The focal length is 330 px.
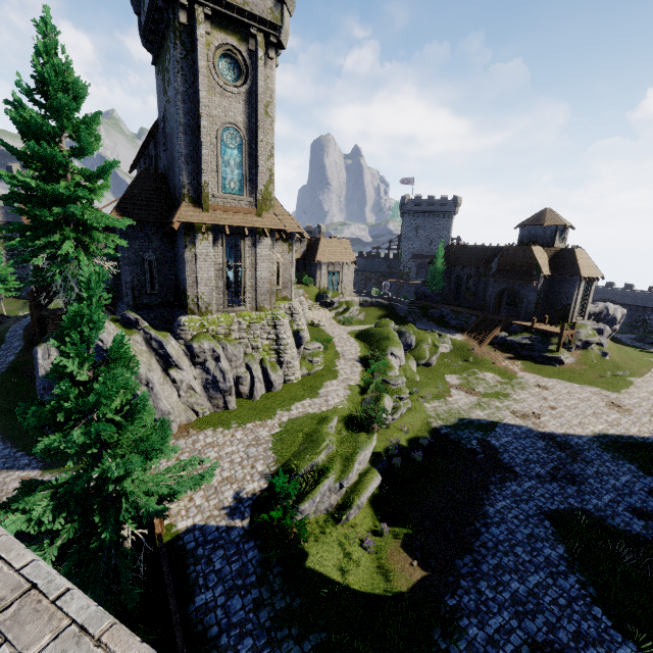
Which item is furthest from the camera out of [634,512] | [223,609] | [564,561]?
[634,512]

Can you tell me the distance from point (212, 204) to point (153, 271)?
19.8 feet

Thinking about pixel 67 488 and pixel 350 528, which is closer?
pixel 67 488

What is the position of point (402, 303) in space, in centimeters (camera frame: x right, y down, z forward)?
(1146, -346, 4922)

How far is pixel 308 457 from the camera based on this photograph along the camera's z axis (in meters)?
15.2

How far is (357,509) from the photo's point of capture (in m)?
14.8

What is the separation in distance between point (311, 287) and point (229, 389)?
28.1 metres

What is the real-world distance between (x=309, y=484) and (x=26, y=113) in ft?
61.9

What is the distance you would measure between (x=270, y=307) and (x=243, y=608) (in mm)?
16555

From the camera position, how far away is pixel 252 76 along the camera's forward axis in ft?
63.4

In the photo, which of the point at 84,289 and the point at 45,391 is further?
the point at 45,391

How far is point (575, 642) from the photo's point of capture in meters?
10.8

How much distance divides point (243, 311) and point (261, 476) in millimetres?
11191

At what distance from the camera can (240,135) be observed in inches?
777

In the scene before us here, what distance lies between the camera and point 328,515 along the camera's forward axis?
1397 cm

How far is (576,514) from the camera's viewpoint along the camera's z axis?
16172mm

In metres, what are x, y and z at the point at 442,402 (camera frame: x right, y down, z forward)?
(9.42, 6.18, 26.56)

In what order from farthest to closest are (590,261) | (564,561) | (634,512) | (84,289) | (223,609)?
(590,261)
(634,512)
(564,561)
(223,609)
(84,289)

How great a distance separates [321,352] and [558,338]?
27.0m

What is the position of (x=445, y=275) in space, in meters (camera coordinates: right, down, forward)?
(19.24, -8.17, 52.84)

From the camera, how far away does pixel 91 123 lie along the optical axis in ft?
49.0

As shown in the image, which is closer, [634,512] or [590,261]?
[634,512]

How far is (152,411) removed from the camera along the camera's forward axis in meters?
11.4
